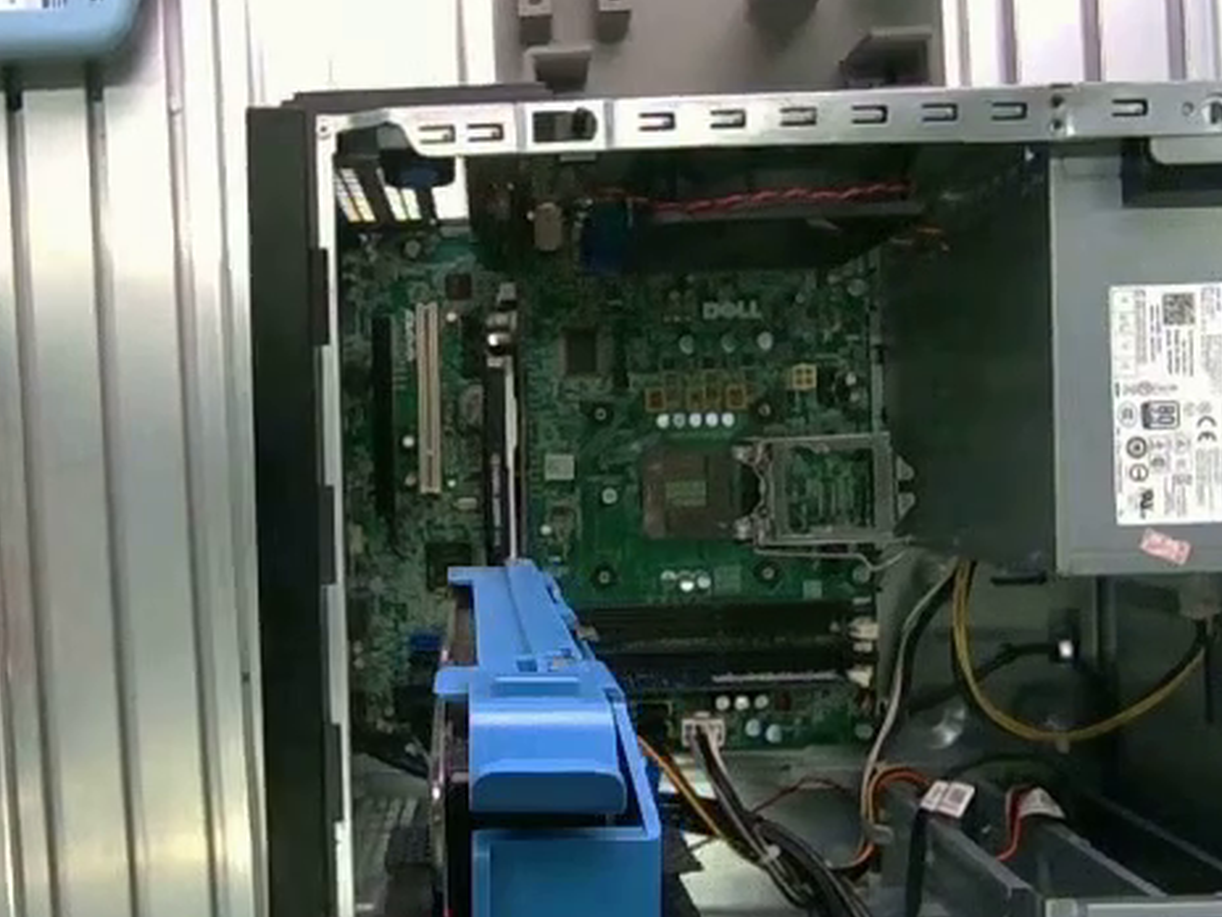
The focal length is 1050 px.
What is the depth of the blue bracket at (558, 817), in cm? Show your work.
Real span ≈ 2.1 cm
Opposite edges: (479, 826), (654, 807)
Span in the image = √((654 − 479)² + (826 − 807)²) = 176 px
Distance from the camera = focal length × real span ÷ span in the image = 1050 × 2.1 ÷ 176 = 12.5 cm
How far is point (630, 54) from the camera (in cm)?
48.9
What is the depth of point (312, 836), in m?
0.330
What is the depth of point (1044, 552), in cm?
34.3
